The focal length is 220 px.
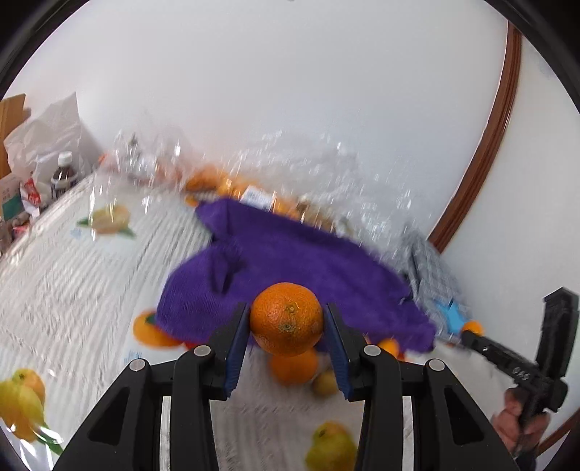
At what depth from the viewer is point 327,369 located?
0.197m

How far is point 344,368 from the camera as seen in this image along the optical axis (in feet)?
0.239

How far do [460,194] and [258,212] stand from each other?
28.02 inches

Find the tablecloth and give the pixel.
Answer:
(73,275)

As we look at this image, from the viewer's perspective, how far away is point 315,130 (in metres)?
0.451

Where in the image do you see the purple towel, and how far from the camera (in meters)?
(301, 265), 0.326 meters

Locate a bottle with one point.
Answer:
(63, 178)

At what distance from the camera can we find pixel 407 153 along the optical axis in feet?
1.678

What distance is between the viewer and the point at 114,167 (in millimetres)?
217

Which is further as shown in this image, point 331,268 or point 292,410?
point 331,268

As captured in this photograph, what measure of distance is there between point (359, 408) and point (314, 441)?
0.211 feet

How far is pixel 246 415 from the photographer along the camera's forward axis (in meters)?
0.130

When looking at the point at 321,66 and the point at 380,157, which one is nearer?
the point at 321,66

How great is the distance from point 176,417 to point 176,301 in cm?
13.2

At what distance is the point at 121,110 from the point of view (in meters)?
0.324

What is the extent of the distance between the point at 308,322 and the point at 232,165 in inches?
14.61

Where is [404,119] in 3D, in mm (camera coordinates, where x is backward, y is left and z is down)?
(-452, -313, -349)

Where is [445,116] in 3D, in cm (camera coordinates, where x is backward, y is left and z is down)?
(-44.8, -48.1, -40.5)

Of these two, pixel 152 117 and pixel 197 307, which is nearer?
pixel 197 307

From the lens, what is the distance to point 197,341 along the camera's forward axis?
0.523 feet
